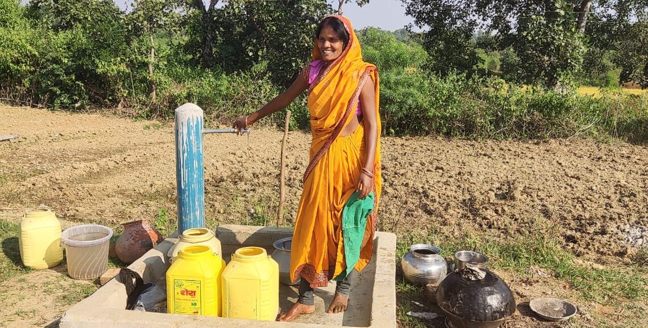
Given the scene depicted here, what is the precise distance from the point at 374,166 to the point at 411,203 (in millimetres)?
2547

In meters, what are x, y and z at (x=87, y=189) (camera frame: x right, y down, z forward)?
(-2.57, 0.28, 5.50)

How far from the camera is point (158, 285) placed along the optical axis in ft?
9.61

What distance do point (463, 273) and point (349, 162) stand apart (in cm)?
94

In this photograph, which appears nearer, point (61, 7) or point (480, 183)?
point (480, 183)

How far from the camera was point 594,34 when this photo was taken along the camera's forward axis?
506 inches

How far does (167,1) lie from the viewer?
965 centimetres

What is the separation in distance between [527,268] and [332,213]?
1983 mm

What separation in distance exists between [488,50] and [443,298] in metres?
10.4

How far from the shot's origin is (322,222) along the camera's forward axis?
8.67 feet

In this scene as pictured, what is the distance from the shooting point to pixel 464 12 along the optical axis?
1147cm

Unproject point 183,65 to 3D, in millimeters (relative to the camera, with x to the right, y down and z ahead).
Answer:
(-3215, -2263, 11602)

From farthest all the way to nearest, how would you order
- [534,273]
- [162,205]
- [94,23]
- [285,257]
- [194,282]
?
[94,23]
[162,205]
[534,273]
[285,257]
[194,282]

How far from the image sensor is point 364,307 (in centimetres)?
290

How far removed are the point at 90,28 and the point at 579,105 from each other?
351 inches

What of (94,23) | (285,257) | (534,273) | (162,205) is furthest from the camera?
(94,23)

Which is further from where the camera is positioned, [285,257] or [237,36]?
[237,36]

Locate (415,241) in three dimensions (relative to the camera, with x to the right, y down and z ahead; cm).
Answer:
(77, 65, 426)

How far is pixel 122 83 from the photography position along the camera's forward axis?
990 centimetres

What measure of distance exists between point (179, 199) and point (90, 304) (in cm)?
99

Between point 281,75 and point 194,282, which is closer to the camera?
point 194,282

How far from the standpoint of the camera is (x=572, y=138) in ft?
27.0

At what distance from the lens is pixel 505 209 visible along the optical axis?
496cm
